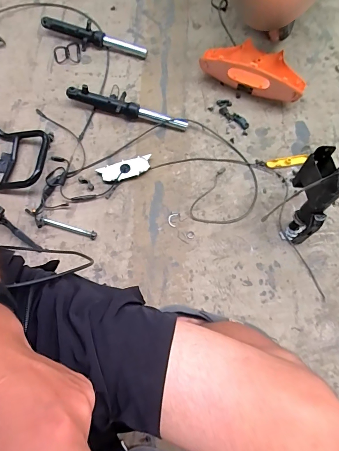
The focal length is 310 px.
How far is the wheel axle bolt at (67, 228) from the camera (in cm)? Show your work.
Opposite edges: (36, 221), (97, 235)
Actual span ≈ 15.5 cm
Span in the image = √((97 − 36)² + (235 − 221)²) = 63 px
Distance from the camera = focal length × actual span / span in the image = 310 × 15.5 / 63 = 76.3 cm
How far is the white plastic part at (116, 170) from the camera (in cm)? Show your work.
Opposite edges: (95, 171), (151, 155)
Actual span ≈ 15.7 cm
Span in the image = √((151 − 95)² + (171 − 155)²) = 58 px
Distance from the camera = focal length × actual span / span in the image = 310 × 15.7 / 58 = 83.9 cm
